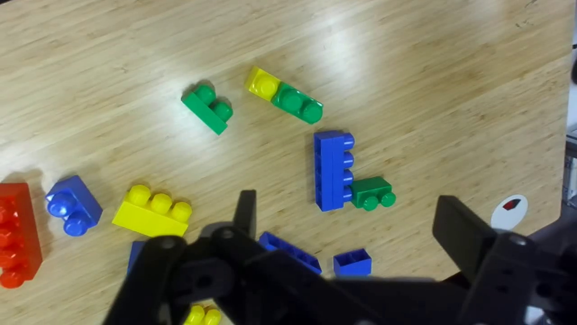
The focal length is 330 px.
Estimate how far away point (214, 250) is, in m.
0.11
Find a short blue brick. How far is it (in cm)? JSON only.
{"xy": [352, 266], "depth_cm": 61.7}
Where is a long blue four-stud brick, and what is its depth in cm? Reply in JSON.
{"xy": [330, 172], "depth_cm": 51.0}
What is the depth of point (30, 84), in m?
0.39
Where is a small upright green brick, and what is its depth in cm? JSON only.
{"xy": [372, 194], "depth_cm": 52.9}
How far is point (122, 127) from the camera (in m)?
0.44
